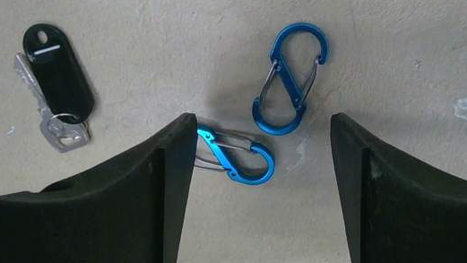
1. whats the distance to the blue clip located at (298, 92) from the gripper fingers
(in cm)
1.9 centimeters.
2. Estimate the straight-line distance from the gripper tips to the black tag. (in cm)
9.9 centimeters.
